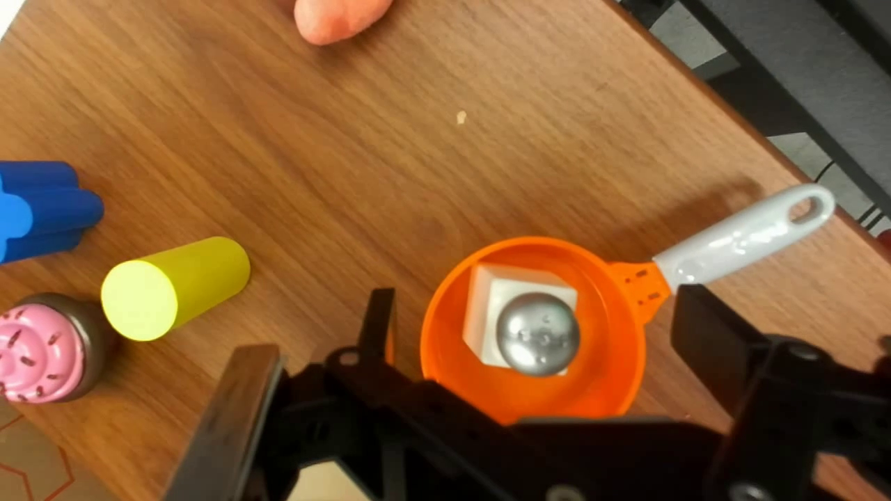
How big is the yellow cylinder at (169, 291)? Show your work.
Actual size ≈ 6.2 cm
Edge pixels: (104, 310), (249, 269)
Size in pixels = sqrt((249 - 104)^2 + (310 - 269)^2) = 151 px
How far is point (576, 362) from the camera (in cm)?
22.9
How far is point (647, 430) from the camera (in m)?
0.094
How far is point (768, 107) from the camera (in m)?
0.290
